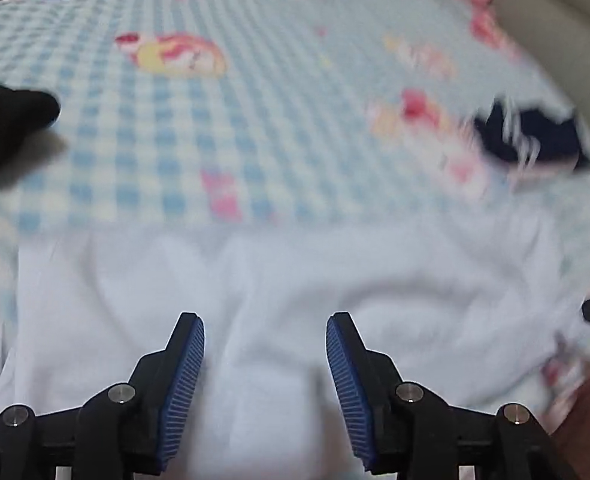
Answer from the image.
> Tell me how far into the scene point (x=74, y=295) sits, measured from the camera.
About 14.4 centimeters.
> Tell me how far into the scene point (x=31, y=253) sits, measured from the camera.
About 14.9 centimeters.
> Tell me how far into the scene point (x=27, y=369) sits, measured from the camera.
About 11.5 centimeters.
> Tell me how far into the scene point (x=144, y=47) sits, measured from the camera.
About 31.7 centimeters.
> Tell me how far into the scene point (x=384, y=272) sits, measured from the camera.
About 20.6 centimeters.
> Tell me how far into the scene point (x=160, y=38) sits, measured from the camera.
About 34.1 centimeters.
